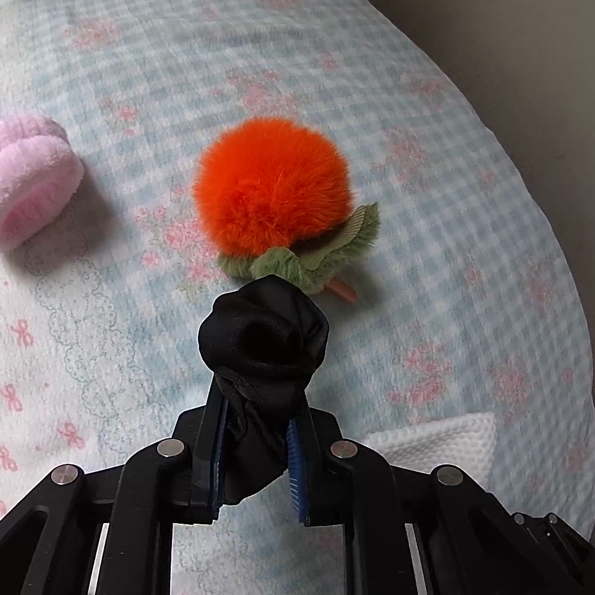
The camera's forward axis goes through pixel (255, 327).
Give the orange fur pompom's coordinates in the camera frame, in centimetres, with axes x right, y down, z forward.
(0.6, -4.5, 13.6)

